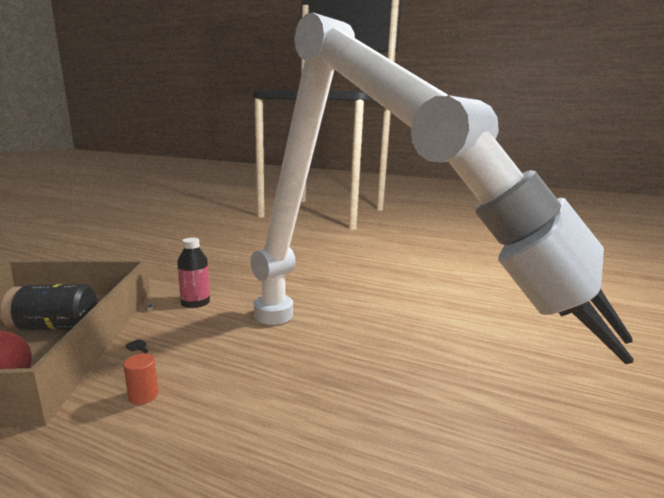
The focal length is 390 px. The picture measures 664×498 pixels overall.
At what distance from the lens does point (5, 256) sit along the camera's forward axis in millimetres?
1009

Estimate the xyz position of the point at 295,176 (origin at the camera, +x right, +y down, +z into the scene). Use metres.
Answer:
(-0.057, -0.113, 0.610)

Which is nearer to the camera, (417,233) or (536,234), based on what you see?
(536,234)

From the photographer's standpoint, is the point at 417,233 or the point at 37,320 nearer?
the point at 37,320

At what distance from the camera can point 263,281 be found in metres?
0.713

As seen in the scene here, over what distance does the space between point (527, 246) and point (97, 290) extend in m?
0.808

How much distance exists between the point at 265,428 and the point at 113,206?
146.3 cm

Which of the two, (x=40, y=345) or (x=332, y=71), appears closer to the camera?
(x=332, y=71)

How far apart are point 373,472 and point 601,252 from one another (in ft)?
1.038

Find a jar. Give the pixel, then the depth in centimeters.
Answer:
(46,306), 63.4 centimeters

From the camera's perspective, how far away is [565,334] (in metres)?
0.729

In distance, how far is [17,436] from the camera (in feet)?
1.479

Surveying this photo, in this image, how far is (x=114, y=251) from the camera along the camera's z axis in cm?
107.7

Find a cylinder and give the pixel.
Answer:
(141,378)

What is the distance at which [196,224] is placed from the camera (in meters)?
1.389

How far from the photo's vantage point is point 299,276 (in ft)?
3.123

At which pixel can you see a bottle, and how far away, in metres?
(192, 275), 0.753 metres

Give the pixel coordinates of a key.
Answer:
(137, 346)

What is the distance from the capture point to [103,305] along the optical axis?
616 millimetres

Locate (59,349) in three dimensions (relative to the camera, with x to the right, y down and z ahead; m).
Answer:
(-0.344, 0.126, 0.496)

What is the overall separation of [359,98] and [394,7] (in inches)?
20.37
